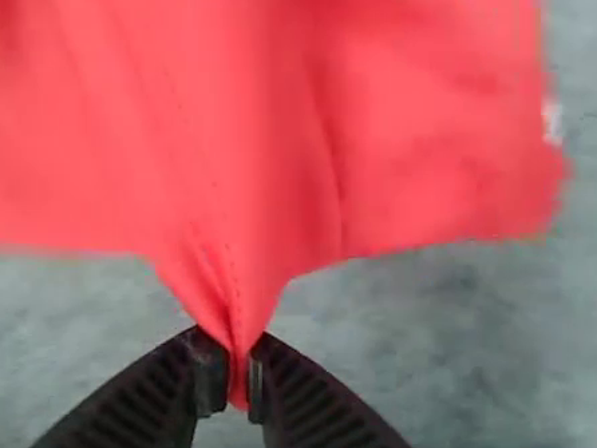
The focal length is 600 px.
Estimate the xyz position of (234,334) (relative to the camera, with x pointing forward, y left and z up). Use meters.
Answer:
(0.130, 0.014, -0.024)

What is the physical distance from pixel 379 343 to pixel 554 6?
151 millimetres

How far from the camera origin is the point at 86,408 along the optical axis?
0.321 feet

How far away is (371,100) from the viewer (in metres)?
0.200

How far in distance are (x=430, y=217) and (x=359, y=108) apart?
0.046 metres

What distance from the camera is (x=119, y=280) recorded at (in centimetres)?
23.8

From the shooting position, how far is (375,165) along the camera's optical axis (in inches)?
8.00

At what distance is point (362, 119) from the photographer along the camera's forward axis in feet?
0.655

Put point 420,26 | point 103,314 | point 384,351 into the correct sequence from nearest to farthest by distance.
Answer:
point 420,26, point 103,314, point 384,351

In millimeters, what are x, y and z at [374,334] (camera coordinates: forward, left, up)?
(265, -33, -49)

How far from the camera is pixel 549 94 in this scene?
24.2cm

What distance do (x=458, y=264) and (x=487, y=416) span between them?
82mm

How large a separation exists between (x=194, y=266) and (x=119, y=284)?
0.115 m

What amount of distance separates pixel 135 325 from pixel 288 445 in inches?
6.48

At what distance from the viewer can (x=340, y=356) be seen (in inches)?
10.47

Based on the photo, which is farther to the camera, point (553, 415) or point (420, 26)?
point (553, 415)

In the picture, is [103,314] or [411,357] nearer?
[103,314]

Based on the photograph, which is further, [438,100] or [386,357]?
[386,357]

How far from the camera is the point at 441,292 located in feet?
0.864

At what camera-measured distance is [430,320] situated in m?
0.267

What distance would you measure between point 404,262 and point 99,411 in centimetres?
17.7

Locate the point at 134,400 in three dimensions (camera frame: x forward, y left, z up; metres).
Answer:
(0.102, 0.028, -0.031)

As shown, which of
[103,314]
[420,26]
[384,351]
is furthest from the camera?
[384,351]
